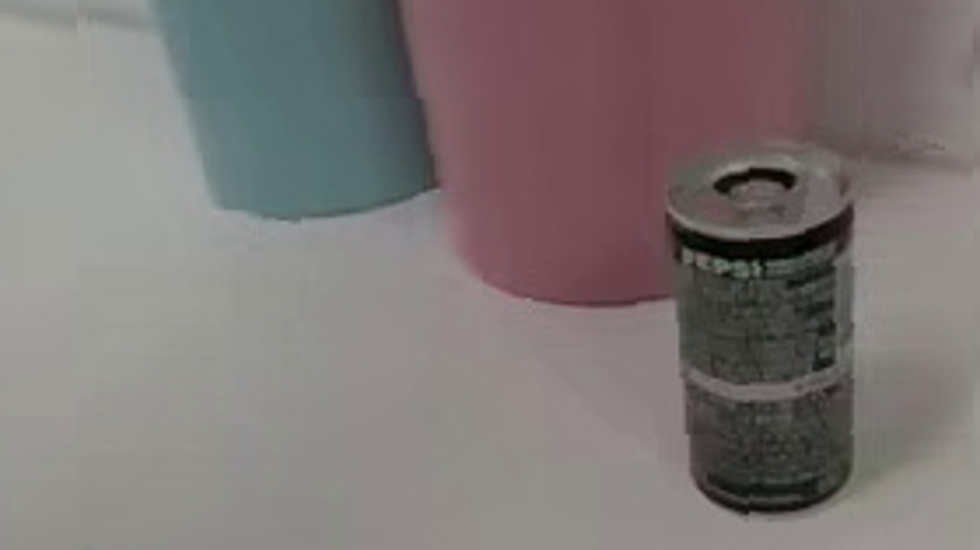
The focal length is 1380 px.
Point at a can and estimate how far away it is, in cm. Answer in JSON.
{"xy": [764, 267], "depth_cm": 37.5}
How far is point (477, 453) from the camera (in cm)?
47.9
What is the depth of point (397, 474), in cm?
47.8
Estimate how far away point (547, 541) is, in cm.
43.9
